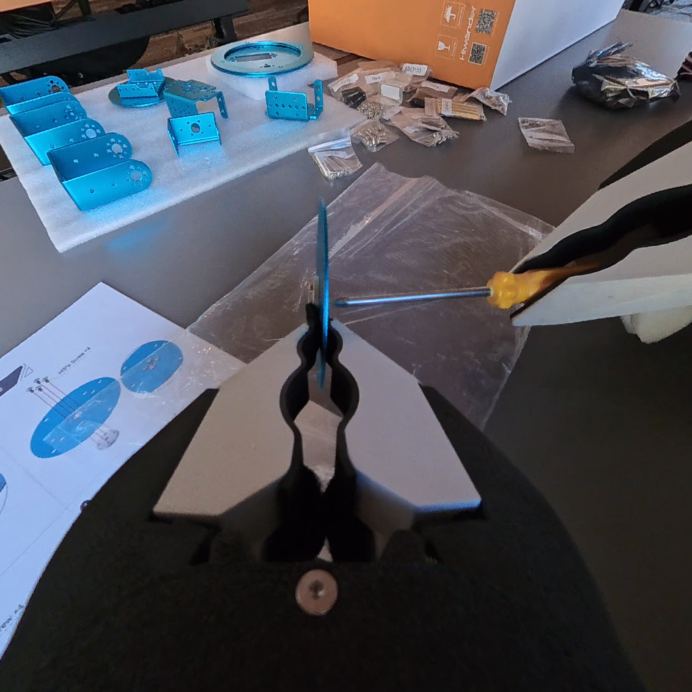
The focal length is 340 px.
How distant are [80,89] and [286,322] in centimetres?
46.5

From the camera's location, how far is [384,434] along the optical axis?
0.081 m

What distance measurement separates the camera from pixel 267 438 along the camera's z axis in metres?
0.078

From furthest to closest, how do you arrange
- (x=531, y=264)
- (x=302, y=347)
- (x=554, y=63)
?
1. (x=554, y=63)
2. (x=531, y=264)
3. (x=302, y=347)

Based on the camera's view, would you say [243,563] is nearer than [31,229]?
Yes

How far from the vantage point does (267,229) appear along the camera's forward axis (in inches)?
10.42

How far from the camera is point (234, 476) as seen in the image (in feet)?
0.226

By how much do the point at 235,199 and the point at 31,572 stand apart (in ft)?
0.890

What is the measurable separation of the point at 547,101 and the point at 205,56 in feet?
1.399

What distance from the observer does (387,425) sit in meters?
0.084

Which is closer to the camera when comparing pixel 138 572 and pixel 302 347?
pixel 138 572

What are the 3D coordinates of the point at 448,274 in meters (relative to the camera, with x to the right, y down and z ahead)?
(0.069, -0.048, 0.239)

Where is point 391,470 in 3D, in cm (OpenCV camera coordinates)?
(0.9, 2.7, 7.2)

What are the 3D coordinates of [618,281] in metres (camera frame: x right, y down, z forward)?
(0.107, -0.025, 0.143)

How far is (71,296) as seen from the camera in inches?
8.83

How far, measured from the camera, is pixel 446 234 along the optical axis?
0.262m

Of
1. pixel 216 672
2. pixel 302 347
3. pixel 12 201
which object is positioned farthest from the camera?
pixel 12 201

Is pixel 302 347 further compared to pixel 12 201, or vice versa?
pixel 12 201

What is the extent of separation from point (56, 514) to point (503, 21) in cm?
51.8

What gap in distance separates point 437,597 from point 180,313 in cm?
21.6

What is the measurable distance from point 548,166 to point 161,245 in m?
0.332

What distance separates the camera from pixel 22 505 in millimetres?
149

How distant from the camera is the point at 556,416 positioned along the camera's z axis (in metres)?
0.183
